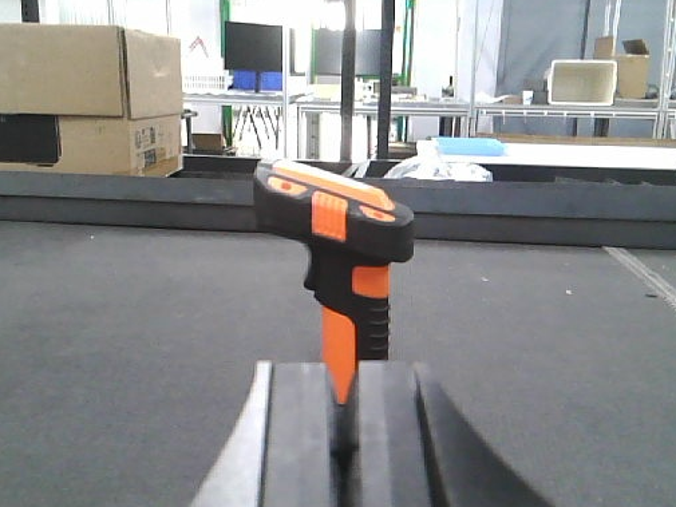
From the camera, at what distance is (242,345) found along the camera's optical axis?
1.987 ft

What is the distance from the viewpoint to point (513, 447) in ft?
1.475

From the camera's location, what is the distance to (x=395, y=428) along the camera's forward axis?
9.5 centimetres

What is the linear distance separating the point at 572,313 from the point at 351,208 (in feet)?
1.261

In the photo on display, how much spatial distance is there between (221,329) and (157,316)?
0.078 meters

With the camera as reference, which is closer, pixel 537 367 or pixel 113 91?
pixel 537 367

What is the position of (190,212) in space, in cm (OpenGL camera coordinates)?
(-22.3, 6.3, -100.4)

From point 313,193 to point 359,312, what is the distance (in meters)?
0.083

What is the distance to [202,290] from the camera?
29.35 inches

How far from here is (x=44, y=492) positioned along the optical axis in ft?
1.306

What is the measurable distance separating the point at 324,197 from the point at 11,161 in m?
0.837

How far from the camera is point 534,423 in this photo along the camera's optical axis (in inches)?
18.89

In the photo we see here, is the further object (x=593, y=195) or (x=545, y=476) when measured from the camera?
(x=593, y=195)

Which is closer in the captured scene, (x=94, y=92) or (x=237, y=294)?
(x=237, y=294)

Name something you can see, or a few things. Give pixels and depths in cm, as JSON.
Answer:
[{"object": "scanner gun", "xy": [339, 240], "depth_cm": 39.5}]

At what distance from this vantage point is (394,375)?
11.0cm

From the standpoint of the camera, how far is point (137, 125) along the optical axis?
3.449ft

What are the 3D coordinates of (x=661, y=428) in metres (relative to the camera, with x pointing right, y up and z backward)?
(0.227, -0.123, -0.472)
